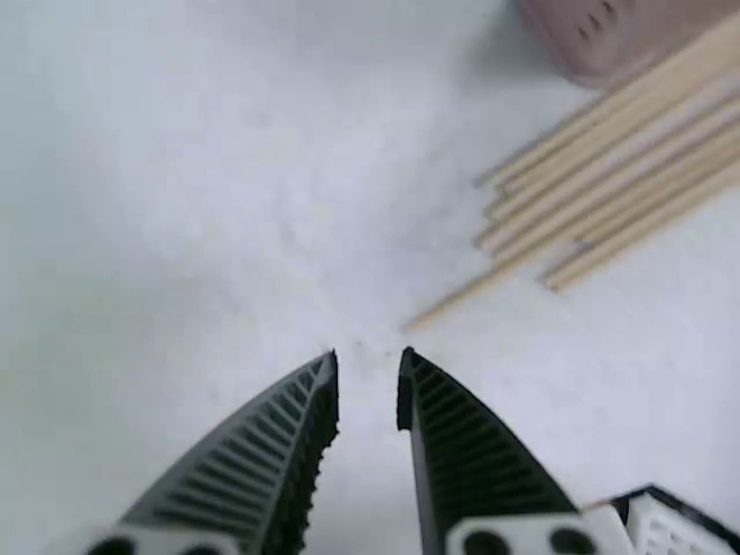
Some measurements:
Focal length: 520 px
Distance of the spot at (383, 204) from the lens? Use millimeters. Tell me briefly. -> Looks like 236 mm.
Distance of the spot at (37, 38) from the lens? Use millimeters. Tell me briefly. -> Looks like 244 mm.
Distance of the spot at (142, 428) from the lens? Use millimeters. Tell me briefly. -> Looks like 283 mm.
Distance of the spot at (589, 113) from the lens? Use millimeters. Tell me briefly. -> Looks like 216 mm.
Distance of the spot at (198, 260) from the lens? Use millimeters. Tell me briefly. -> Looks like 256 mm.
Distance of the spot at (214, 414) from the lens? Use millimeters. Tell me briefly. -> Looks like 276 mm.
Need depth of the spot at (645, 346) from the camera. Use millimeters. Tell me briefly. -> The depth is 240 mm.
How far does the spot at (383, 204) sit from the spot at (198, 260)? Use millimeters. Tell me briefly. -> Approximately 95 mm.
